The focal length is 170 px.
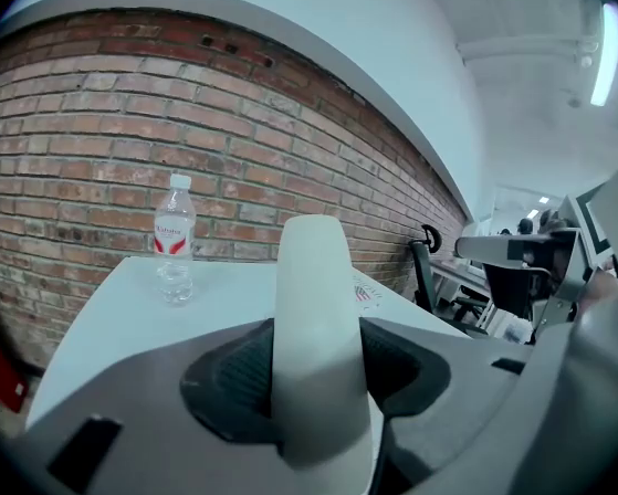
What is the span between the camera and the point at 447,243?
1631 mm

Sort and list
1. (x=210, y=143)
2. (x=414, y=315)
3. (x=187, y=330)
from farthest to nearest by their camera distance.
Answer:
(x=414, y=315), (x=210, y=143), (x=187, y=330)

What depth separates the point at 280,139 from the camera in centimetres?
44.3

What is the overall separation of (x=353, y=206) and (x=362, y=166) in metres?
0.173

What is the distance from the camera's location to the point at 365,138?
23.33 inches

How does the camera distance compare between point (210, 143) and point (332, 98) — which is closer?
point (210, 143)

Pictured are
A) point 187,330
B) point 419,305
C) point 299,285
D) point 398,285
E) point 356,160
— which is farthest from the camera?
point 398,285

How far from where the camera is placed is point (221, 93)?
315 mm

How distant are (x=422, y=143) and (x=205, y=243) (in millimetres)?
1025

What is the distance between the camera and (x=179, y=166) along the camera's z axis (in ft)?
1.113

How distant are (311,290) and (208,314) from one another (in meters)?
0.280

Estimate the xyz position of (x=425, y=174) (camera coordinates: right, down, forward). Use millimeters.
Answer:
(771, -483, 913)

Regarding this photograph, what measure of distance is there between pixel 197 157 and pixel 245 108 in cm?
19.0

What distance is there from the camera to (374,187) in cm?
70.4

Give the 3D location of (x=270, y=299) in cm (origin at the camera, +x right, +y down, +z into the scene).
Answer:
(-8.9, 12.2, 37.4)

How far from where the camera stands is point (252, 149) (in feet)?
1.370

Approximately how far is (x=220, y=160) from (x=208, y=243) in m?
0.235

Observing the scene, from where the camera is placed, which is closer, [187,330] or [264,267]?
[187,330]

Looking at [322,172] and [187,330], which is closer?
[187,330]

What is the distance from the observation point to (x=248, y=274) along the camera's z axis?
0.457 meters

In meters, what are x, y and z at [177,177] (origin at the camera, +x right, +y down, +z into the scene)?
(-0.204, -0.106, 0.208)

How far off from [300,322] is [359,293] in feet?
1.221

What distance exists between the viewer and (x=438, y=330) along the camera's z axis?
35.2 centimetres
